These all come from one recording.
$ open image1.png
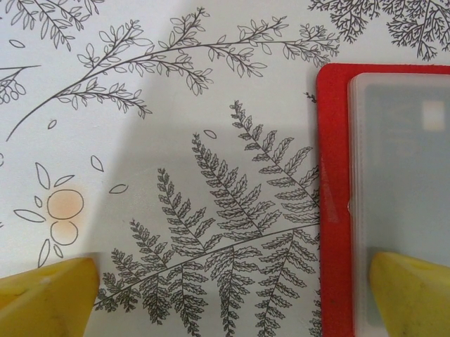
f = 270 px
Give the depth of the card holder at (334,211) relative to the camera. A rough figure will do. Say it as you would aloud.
ten centimetres
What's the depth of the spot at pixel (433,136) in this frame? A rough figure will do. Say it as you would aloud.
ten centimetres
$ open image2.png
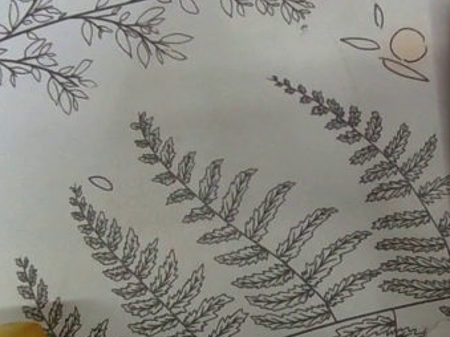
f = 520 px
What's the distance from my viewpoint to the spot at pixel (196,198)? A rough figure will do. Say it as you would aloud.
eleven centimetres
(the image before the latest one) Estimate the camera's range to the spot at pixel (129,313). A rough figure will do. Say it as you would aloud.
ten centimetres
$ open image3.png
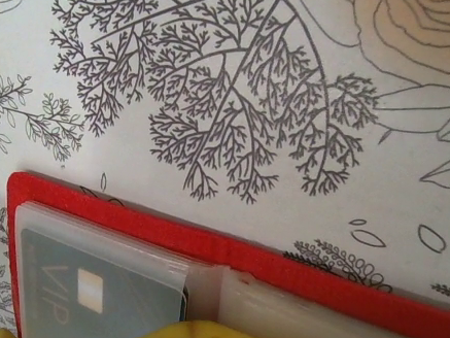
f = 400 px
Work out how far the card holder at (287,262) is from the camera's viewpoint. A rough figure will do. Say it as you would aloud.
eight centimetres
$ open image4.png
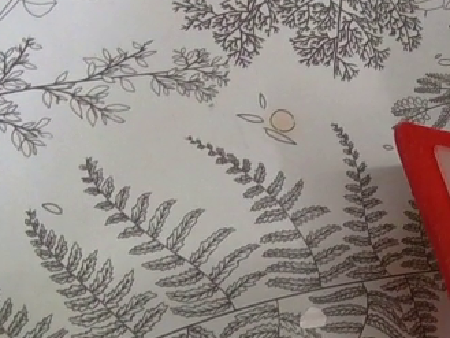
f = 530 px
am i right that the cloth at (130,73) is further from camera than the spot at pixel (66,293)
yes
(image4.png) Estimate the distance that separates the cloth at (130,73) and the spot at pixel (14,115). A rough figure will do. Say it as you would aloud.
three centimetres
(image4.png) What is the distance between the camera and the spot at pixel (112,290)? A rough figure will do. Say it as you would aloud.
fourteen centimetres
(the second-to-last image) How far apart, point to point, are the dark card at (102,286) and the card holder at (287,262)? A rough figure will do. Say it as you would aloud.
five centimetres
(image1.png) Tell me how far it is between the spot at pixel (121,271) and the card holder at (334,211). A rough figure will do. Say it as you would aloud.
eight centimetres
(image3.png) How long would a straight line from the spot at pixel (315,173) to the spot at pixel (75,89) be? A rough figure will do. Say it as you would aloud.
six centimetres
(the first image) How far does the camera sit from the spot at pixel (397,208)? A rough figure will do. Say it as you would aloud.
ten centimetres
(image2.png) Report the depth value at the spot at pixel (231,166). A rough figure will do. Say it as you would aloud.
ten centimetres
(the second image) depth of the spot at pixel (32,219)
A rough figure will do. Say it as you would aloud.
eleven centimetres
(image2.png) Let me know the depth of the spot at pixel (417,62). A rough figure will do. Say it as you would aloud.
ten centimetres
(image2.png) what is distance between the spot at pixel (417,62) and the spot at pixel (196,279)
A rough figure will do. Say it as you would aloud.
six centimetres
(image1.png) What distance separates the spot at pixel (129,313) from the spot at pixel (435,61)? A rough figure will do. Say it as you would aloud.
fifteen centimetres
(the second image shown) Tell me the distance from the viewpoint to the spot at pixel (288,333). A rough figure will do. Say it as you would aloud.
ten centimetres
